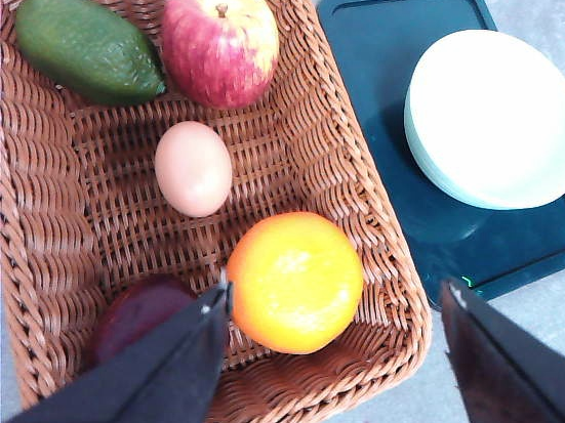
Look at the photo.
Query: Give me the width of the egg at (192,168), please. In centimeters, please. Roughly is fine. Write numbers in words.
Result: Four centimetres.
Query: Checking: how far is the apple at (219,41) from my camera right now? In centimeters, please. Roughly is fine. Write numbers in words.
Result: Twenty-six centimetres.
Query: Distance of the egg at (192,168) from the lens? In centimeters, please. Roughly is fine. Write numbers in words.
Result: Twenty-seven centimetres.
